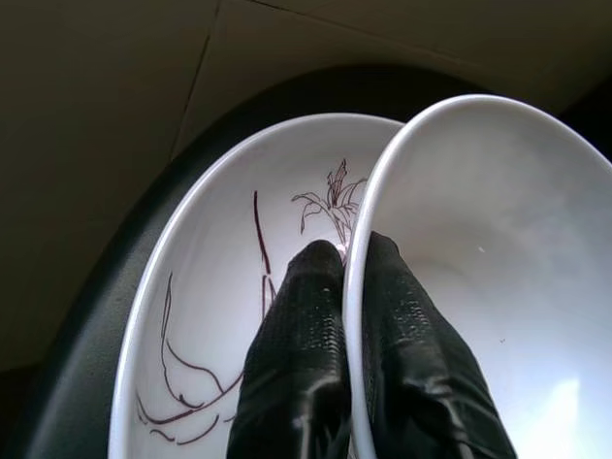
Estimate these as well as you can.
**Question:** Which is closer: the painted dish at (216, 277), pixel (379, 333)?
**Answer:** Pixel (379, 333)

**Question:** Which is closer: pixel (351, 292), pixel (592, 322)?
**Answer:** Pixel (351, 292)

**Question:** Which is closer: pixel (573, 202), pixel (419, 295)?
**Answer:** Pixel (419, 295)

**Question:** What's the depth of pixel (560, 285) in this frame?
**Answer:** 0.138 m

